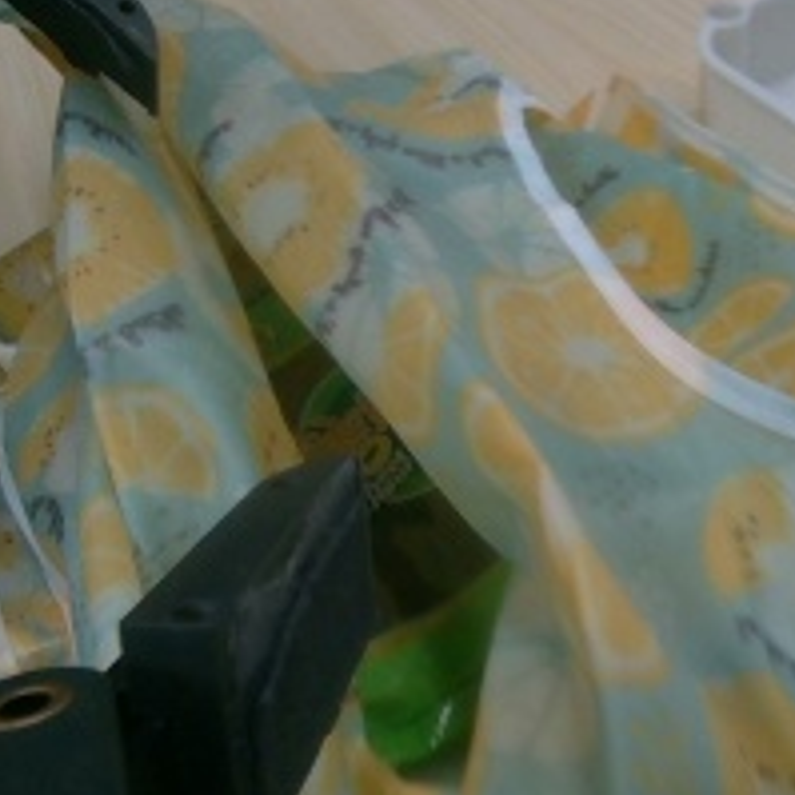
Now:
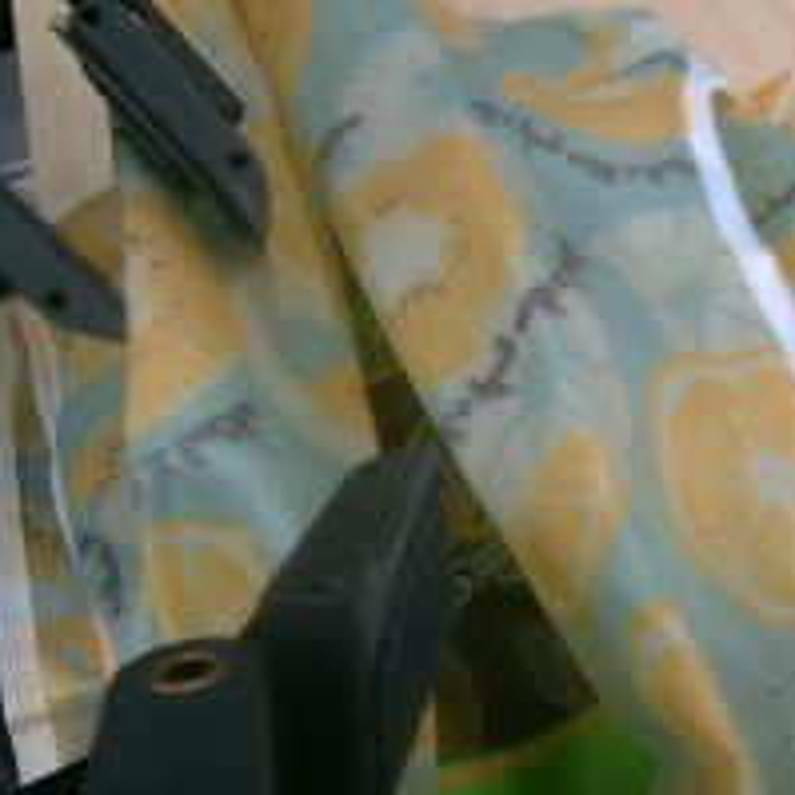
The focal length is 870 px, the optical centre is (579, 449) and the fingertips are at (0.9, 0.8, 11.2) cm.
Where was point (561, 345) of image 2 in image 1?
[396, 244]
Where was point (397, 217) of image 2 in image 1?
[266, 185]
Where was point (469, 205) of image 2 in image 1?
[321, 165]
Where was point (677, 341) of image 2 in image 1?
[499, 266]
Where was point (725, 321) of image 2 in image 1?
[538, 254]
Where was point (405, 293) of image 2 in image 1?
[278, 238]
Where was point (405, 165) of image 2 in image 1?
[269, 149]
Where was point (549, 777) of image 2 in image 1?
[445, 641]
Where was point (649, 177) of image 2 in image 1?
[471, 162]
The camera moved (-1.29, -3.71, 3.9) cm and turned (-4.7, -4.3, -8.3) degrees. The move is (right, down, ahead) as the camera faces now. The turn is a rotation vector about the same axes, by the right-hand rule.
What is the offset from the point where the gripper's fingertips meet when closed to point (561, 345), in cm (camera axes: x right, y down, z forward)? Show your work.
Match in image 1: (396, 244)
Lens distortion: small
Without the rotation = (396, 244) rotated by (4.7, 4.3, 8.3) degrees = (496, 150)
Parallax in y = 150 - 345 = -195 px
Pixels from centre = 150 - 449 = -299 px
Depth = (focal length × move down - pixels from centre × move ahead) / parallax = (870 × (-3.71) - (-299) × 3.9) / (-195) = (-3227.7 - (-1166.1)) / (-195) = -2061.6 / (-195) = 10.6 cm
Right of the camera = (x - centre x) × depth / focal length = (561 - 579) × 10.6 / 870 = -0.2 cm
Down from the camera = (y - centre y) × depth / focal length = (345 - 449) × 10.6 / 870 = -1.3 cm
Offset = (right, down, depth) - fingertips = (-0.2, -1.3, 10.6) - (0.9, 0.8, 11.2) = (-1.1, -2.1, -0.6) cm
Is that point where the fingertips would close? no
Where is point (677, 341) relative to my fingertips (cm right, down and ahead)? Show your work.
Match in image 1: (499, 266)
Lens distortion: small
Without the rotation = (499, 266) rotated by (4.7, 4.3, 8.3) degrees = (596, 186)
Parallax in y = 186 - 341 = -155 px
Pixels from centre = 186 - 449 = -263 px
Depth = (focal length × move down - pixels from centre × move ahead) / parallax = (870 × (-3.71) - (-263) × 3.9) / (-155) = (-3227.7 - (-1025.7)) / (-155) = -2202 / (-155) = 14.2 cm
Right of the camera = (x - centre x) × depth / focal length = (677 - 579) × 14.2 / 870 = 1.6 cm
Down from the camera = (y - centre y) × depth / focal length = (341 - 449) × 14.2 / 870 = -1.8 cm
Offset = (right, down, depth) - fingertips = (1.6, -1.8, 14.2) - (0.9, 0.8, 11.2) = (0.7, -2.6, 3.0) cm
Is that point where the fingertips would close? no
